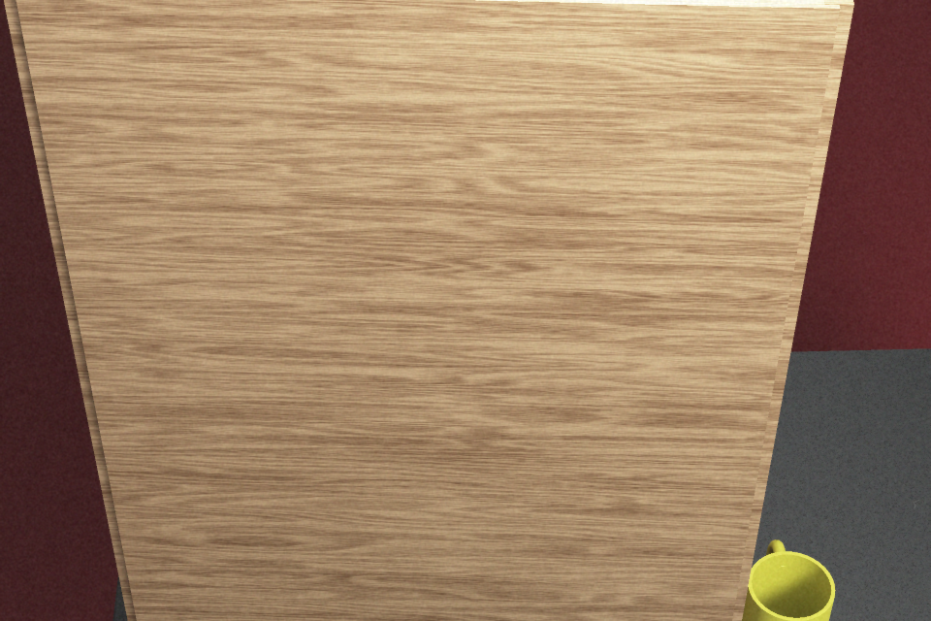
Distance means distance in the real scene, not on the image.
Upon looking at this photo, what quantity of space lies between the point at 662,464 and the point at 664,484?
0.023 m

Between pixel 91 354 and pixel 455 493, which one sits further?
pixel 455 493

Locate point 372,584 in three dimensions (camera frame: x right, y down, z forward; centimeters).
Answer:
(-7.2, 21.4, 145.6)

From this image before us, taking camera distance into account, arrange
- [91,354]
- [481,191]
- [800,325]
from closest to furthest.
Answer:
1. [481,191]
2. [91,354]
3. [800,325]

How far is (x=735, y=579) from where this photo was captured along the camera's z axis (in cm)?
143.8

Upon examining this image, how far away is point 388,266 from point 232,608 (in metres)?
0.399

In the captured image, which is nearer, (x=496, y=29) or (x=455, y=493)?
(x=496, y=29)

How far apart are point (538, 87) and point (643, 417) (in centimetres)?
30.0

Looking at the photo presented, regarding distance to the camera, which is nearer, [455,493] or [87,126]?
[87,126]

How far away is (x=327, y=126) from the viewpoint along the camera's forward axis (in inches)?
44.85

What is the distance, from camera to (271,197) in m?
1.180

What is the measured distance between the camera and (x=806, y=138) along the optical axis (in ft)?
3.720

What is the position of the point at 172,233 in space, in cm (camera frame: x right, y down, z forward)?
(-19.0, -5.0, 120.4)

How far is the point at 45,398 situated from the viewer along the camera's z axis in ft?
8.534

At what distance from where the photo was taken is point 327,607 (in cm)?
147.9

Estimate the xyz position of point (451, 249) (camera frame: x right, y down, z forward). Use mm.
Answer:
(-9, -39, 1207)

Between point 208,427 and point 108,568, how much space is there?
111.7 centimetres

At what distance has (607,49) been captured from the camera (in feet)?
3.583

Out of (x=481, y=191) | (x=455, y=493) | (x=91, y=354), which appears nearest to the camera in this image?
(x=481, y=191)

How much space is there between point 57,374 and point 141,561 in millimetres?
1239

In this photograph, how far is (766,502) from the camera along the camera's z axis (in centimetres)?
167.6

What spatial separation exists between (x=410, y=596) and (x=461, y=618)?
48mm

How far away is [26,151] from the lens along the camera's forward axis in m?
2.989
